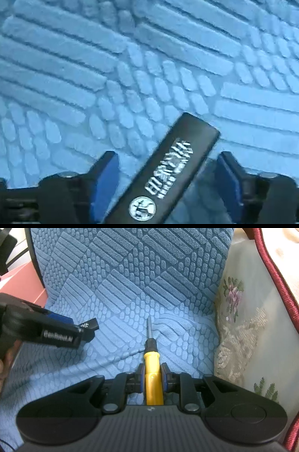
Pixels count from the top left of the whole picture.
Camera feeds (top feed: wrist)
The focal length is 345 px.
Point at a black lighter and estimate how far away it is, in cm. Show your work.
Position in the image: (160, 182)
Endpoints: (136, 175), (176, 203)
Span in the image = √((176 − 136)² + (203 − 175)²) = 49 px
Actual span ≈ 2.3 cm
Depth = focal length × actual span / span in the image = 345 × 2.3 / 49 = 16.2 cm
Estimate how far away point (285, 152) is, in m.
0.172
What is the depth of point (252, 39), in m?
0.208
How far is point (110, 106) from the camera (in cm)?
18.3
